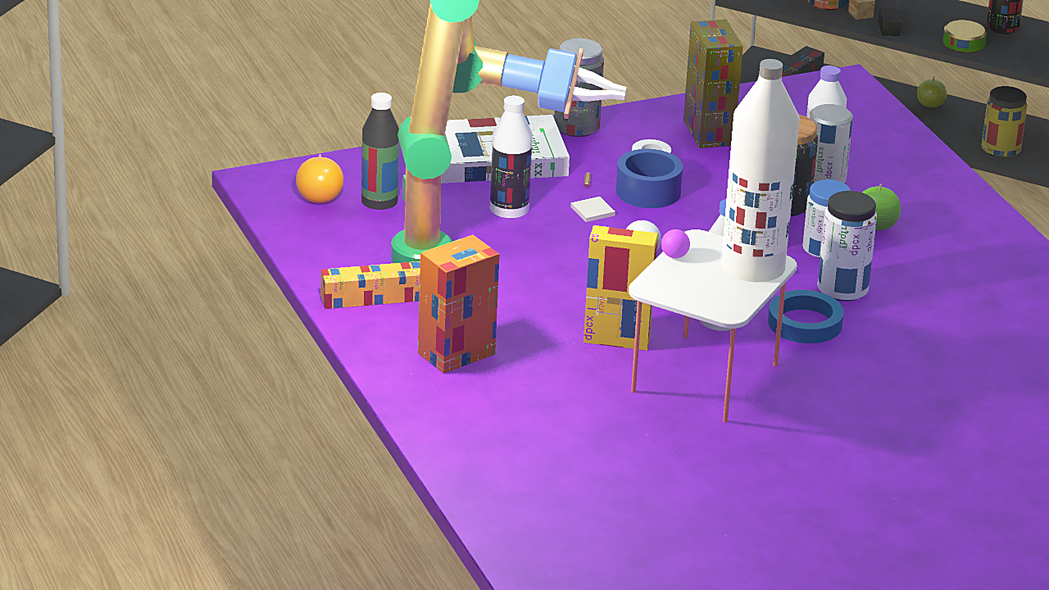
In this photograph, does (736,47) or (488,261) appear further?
(736,47)

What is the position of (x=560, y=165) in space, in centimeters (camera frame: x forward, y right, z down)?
(491.0, 5.5, -19.8)

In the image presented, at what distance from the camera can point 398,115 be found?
21.528ft

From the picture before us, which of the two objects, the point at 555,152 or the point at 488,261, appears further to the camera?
the point at 555,152

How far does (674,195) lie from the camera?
4857mm

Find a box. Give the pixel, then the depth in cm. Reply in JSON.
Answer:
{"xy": [712, 82], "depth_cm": 495.6}

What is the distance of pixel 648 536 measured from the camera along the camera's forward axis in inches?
162.30

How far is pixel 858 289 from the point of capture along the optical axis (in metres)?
4.627

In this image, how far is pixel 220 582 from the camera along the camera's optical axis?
5.181 m

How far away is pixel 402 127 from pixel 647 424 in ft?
1.954

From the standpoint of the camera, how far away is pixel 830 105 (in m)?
4.895

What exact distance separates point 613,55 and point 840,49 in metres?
0.497

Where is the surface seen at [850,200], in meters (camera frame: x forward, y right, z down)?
(4.592, 0.468, -0.136)

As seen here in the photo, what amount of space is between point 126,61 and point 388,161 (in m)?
2.064

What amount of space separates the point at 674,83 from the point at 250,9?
953mm

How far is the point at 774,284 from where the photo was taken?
4346 millimetres

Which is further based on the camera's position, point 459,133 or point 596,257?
point 459,133

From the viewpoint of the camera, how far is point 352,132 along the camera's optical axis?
6.491 meters
